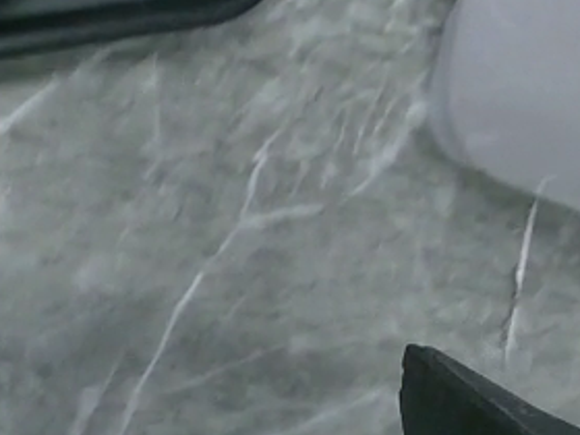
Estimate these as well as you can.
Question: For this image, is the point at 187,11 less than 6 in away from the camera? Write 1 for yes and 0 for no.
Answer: 0

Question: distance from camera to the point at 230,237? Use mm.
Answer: 268 mm

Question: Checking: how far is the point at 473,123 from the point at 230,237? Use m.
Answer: 0.085 m

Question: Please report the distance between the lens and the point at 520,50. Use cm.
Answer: 23.8 cm

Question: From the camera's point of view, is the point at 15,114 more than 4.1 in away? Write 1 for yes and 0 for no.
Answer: 1

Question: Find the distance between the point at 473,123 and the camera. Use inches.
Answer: 10.4 in

